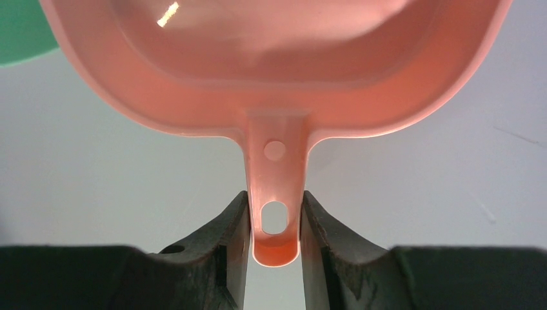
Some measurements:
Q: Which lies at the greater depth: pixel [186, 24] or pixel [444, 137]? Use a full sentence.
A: Between pixel [186, 24] and pixel [444, 137], the object deeper in the scene is pixel [444, 137].
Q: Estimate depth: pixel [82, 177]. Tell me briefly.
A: Judging by eye, pixel [82, 177] is 25.3 cm from the camera.
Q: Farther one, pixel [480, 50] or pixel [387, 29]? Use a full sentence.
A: Between pixel [480, 50] and pixel [387, 29], the greater distance from the camera belongs to pixel [387, 29].
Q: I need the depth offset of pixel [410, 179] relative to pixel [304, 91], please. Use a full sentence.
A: With pixel [304, 91] set to zero depth, pixel [410, 179] sits at 5.0 cm.
